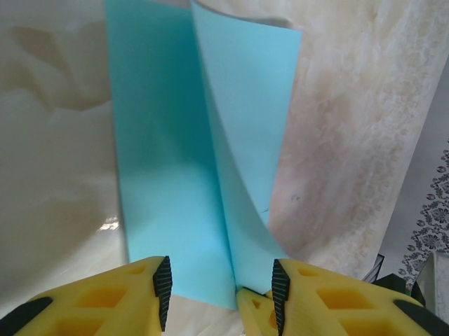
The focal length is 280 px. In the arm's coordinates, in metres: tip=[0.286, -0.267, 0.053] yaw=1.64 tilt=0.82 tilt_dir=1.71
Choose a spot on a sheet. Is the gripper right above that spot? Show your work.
Sheet: pixel (162, 176)
Where the gripper would land: (156, 226)
Gap right in the picture: about 0.006 m
Gap up in the picture: about 0.023 m
Picture right, in the arm's axes = (cos(yaw), sin(yaw)) = (cos(1.64), sin(1.64)) = (-0.069, 0.998)
Picture up, in the arm's axes = (-sin(yaw), cos(yaw)) = (-0.998, -0.069)
Move = gap right * picture right + gap up * picture up = 0.006 * (-0.069, 0.998) + 0.023 * (-0.998, -0.069) = (-0.023, 0.004) m
Goal = tip + move = (0.286, -0.267) + (-0.023, 0.004) = (0.263, -0.263) m
Length of the move = sqrt((-0.023)^2 + 0.004^2) = 0.023 m
Lined up (within 0.02 m)? 0.023 >= 0.02, so no
